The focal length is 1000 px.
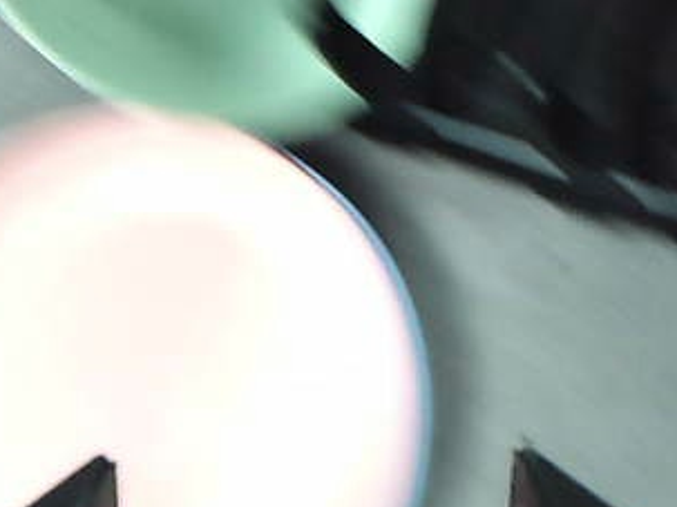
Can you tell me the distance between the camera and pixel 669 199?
309 mm

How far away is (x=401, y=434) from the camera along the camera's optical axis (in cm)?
30.9

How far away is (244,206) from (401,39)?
0.080 meters

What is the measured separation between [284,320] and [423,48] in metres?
0.105

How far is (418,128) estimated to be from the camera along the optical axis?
34.3 cm

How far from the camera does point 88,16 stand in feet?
0.996

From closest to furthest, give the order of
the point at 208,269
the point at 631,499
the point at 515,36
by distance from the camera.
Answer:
the point at 631,499 < the point at 515,36 < the point at 208,269

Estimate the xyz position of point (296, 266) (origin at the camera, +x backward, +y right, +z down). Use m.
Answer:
(-0.351, -0.015, 0.005)

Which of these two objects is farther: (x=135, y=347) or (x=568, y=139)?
(x=135, y=347)

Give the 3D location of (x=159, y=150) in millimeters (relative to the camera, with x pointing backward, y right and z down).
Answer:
(-364, -65, -37)

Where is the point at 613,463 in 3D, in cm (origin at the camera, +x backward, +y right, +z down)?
(-31.6, 8.5, 6.5)

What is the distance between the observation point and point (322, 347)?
343 mm

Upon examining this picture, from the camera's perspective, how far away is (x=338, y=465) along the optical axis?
330 millimetres

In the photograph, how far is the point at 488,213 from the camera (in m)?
0.350

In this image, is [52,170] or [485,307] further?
[52,170]

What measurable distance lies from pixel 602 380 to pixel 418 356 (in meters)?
0.060

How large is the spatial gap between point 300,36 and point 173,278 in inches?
3.97

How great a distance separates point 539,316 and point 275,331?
9.0 cm

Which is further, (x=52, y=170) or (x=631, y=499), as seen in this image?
(x=52, y=170)

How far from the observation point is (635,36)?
1.050 feet

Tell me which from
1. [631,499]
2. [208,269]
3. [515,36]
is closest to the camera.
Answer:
[631,499]

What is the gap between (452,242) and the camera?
1.150 ft

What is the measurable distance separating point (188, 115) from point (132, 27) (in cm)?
3.2
